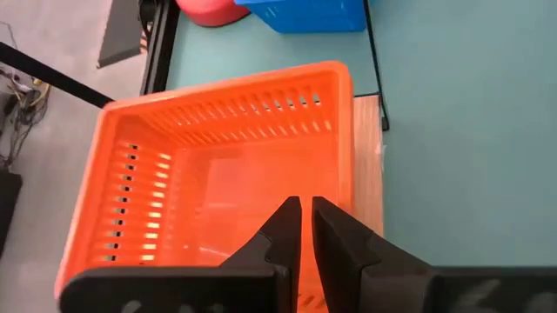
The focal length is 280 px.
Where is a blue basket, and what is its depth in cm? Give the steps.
Location: (291, 16)
Edges: (258, 16), (365, 16)
Apparent size = 365 - 258 = 107 px
Physical size: about 9.1 cm
Depth = focal length * physical size / apparent size = 280 * 9.1 / 107 = 23.8 cm
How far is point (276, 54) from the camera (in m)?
0.271
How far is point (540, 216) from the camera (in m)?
0.161
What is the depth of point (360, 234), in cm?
7.3
